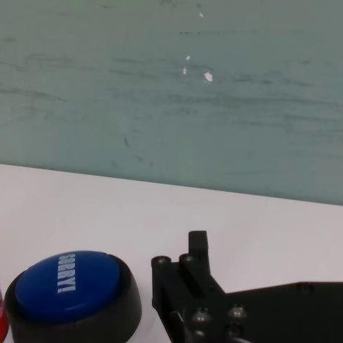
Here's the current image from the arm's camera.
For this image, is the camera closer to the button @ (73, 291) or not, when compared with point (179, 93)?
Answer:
Yes
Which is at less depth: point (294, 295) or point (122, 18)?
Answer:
point (294, 295)
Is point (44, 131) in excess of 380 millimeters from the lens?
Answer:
Yes
